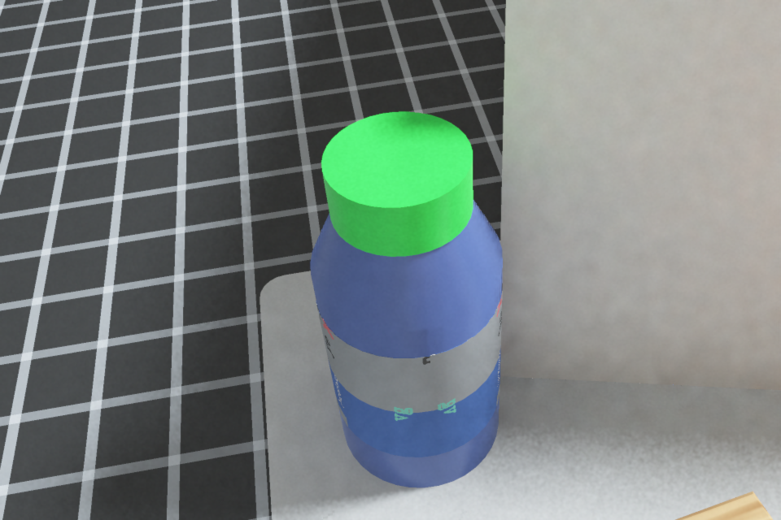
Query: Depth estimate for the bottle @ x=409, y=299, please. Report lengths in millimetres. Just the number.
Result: 171
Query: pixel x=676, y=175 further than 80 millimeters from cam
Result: yes
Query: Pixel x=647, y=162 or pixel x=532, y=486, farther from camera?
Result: pixel x=532, y=486
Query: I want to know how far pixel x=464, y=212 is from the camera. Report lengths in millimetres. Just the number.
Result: 169
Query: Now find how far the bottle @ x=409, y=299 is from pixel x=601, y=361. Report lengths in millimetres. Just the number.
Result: 83
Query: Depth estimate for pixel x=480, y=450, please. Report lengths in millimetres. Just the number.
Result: 219
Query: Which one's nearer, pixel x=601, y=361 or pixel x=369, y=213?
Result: pixel x=369, y=213
